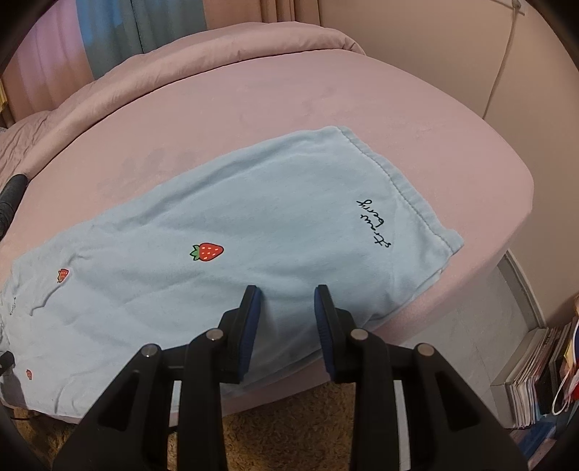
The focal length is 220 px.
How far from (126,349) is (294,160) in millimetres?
193

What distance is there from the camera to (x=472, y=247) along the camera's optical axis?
0.430 ft

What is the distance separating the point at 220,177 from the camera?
17.4 cm

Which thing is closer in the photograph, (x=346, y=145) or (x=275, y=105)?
(x=346, y=145)

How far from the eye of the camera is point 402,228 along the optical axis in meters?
0.142

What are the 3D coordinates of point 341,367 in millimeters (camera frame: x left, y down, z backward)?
(-17, 45, -65)

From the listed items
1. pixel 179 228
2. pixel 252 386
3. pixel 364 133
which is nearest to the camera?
pixel 252 386

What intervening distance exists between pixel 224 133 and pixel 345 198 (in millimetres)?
163

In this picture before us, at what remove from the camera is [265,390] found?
0.105 meters

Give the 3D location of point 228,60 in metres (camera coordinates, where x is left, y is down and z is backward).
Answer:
(0.161, -0.458, -0.435)

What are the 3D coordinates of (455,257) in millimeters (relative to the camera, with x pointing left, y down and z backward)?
(-120, 16, -129)

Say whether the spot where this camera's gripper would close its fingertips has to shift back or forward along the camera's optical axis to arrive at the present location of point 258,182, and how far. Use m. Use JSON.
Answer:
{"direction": "forward", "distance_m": 0.038}

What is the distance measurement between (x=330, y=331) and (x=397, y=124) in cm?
24.8

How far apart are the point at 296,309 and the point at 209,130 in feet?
0.761

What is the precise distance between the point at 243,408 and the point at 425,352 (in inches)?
4.20

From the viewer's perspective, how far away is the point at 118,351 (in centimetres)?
10.3

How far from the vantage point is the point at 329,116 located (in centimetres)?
23.1

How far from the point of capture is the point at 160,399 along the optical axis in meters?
0.048

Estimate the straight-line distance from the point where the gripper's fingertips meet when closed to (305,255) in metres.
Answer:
0.026

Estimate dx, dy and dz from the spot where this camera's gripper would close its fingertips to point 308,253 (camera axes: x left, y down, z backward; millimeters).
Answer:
(-10, -26, -5)

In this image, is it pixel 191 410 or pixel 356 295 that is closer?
pixel 191 410

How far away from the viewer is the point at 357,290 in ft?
0.399

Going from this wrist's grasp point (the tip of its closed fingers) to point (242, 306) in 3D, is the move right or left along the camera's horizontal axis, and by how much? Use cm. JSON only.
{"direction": "left", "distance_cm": 2.3}

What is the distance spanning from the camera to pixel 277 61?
0.409 metres

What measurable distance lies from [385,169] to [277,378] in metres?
0.175

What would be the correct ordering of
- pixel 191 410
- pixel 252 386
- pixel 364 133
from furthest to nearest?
1. pixel 364 133
2. pixel 252 386
3. pixel 191 410

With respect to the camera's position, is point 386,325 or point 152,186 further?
point 152,186
